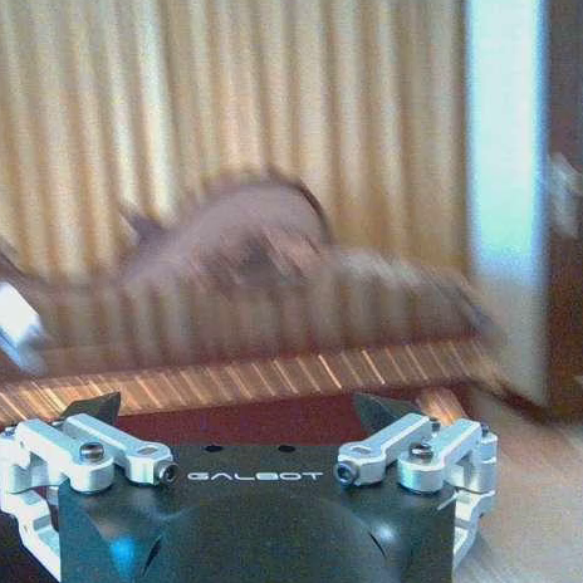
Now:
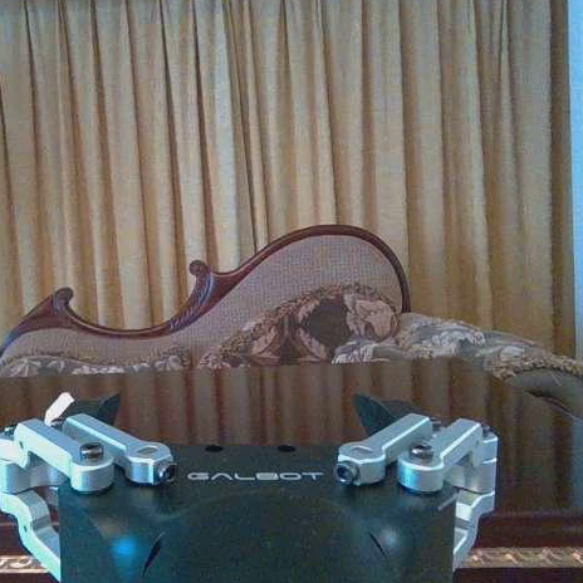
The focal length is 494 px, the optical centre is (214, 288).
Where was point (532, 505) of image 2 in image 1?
[374, 347]
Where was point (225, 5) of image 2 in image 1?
out of view
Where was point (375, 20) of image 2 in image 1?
out of view
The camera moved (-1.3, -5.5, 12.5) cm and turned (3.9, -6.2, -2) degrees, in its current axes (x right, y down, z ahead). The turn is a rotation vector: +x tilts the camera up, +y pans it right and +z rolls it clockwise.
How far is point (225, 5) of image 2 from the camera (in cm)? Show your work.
Same point in image 1: out of view, so can't triangulate
Estimated depth: about 238.9 cm
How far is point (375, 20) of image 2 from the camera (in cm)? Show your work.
Same point in image 1: out of view, so can't triangulate
Estimated depth: about 239.2 cm
